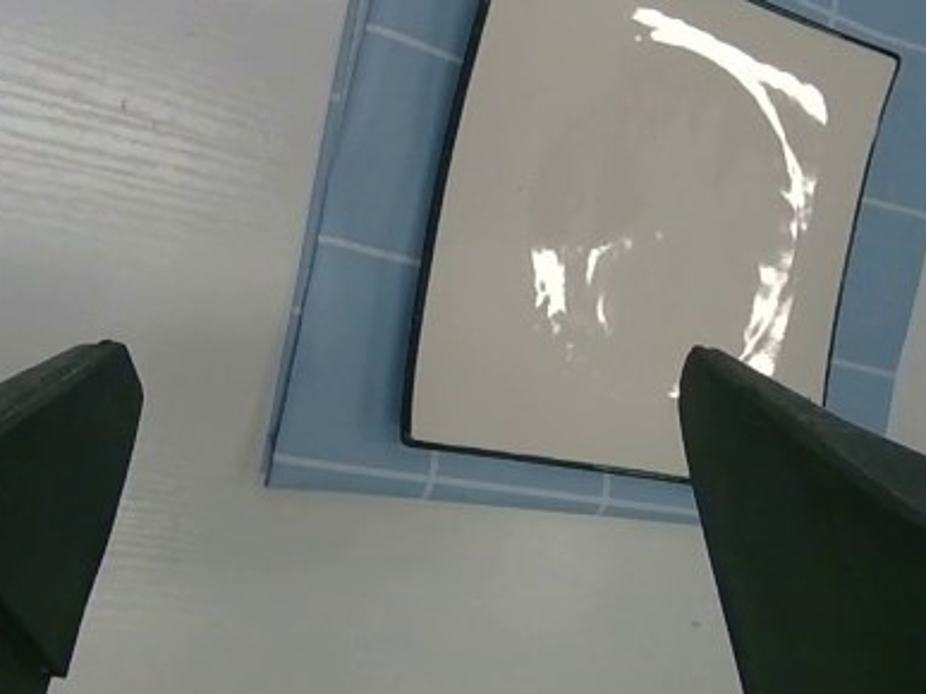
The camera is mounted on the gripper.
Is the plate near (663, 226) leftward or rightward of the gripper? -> Right!
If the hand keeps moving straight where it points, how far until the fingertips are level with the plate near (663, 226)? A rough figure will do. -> 19 centimetres.
